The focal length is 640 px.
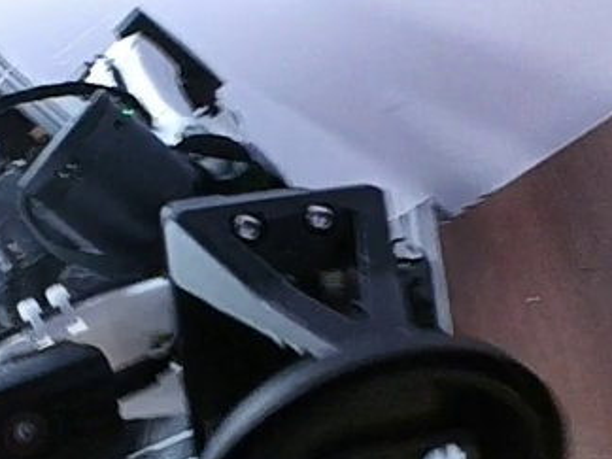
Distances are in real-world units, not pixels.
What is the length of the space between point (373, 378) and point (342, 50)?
660mm

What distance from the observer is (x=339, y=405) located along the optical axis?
13.0cm

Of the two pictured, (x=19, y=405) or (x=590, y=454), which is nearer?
(x=19, y=405)

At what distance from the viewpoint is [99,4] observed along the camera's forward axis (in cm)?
71.4

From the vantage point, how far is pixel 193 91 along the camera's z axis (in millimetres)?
558

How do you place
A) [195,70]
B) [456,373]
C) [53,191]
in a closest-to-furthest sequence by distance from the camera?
[456,373], [53,191], [195,70]

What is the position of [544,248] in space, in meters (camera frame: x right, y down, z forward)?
(0.256, 0.017, 0.656)

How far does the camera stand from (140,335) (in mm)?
201

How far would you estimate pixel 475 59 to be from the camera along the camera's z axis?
733 mm

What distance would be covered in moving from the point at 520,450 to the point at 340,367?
0.057 metres

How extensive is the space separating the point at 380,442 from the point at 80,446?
96 mm

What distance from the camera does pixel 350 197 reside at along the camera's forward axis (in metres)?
0.189

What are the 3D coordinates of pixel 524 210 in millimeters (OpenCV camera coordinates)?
(255, -24, 723)

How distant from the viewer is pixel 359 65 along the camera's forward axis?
0.750m

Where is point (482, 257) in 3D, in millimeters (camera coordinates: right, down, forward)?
(204, 31, 723)

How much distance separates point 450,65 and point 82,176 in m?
0.587

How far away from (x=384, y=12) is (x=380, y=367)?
0.652 meters

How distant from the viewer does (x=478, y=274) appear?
0.709 meters

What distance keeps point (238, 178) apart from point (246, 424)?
215mm

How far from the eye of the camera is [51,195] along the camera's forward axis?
0.248 meters

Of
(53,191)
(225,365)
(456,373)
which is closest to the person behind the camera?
(456,373)

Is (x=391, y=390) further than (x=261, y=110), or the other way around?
(x=261, y=110)

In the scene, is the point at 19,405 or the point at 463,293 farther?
the point at 463,293
